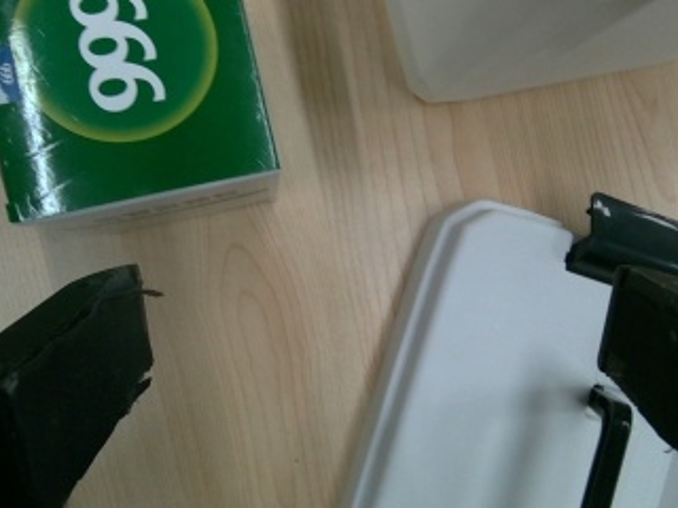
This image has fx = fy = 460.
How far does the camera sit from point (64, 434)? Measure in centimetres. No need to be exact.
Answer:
6 cm or so.
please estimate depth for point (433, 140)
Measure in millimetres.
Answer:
Close to 219 mm.
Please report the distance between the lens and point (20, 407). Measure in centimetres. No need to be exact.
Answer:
5 cm.
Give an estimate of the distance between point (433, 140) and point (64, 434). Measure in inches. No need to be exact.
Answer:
They're about 8 in apart.
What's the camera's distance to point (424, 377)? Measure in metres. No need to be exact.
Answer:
Somewhere near 0.19 m.
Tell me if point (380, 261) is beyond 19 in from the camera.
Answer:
nope
